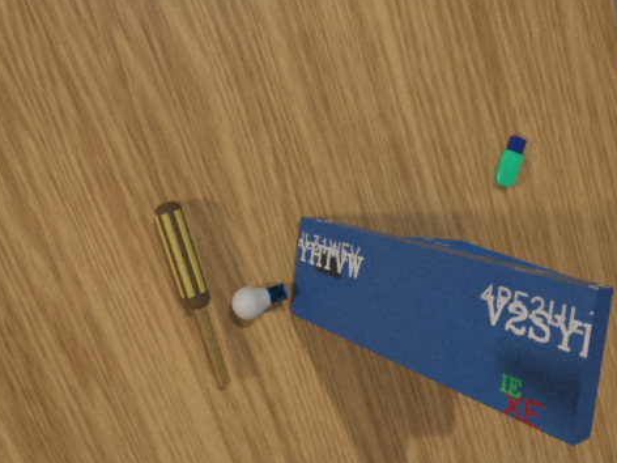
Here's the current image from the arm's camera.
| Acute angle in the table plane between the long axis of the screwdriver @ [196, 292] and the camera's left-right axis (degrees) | 74 |
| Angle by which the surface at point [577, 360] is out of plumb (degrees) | 23 |
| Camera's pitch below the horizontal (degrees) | 71 |
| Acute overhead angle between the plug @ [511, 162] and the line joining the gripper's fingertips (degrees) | 71 |
